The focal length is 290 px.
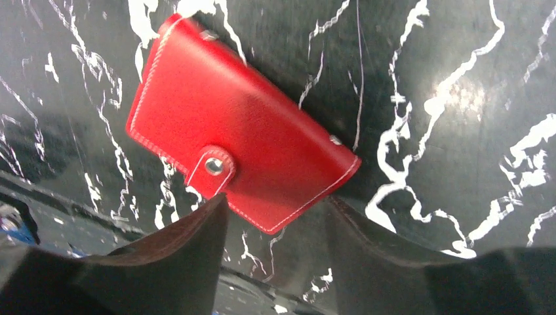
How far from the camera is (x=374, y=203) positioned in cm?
15.4

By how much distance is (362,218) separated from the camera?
10.4 cm

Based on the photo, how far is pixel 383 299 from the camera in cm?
6.3

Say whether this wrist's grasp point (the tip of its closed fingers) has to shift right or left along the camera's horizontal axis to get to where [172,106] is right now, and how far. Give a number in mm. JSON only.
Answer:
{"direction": "left", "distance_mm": 50}

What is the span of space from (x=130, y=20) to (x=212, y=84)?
5.8 cm

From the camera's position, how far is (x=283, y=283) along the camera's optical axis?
22.2 cm

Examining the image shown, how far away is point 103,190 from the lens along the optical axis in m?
0.23

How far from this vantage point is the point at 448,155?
4.99 inches

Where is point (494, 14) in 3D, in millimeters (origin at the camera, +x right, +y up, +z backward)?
(74, 50, -96)

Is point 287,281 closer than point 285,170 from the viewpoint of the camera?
No

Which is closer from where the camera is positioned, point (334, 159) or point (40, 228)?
point (334, 159)

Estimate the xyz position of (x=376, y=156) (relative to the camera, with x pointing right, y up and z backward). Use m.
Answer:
(0.048, 0.002, -0.139)

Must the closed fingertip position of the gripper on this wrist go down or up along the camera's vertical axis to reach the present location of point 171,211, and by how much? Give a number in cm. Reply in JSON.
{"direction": "down", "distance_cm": 2.0}

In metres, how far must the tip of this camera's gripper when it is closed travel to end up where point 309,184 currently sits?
0.02

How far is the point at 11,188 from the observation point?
0.29 metres

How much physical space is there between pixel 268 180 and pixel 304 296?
0.13 meters

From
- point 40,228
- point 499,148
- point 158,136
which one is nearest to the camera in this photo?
point 499,148

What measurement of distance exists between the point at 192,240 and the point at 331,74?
0.287ft

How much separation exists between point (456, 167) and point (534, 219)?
0.147 ft

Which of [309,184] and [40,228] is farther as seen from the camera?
[40,228]

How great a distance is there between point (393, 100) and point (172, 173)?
14.5 centimetres

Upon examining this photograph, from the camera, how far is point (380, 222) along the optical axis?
0.16 metres

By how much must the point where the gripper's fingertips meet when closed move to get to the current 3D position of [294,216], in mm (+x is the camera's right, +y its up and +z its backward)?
(10, -12, -7)

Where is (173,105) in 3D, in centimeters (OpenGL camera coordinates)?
(-5.1, 2.6, -13.7)

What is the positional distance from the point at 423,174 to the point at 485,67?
5.2 centimetres

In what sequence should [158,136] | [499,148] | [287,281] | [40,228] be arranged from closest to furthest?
[499,148]
[158,136]
[287,281]
[40,228]

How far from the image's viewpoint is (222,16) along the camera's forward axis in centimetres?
12.4
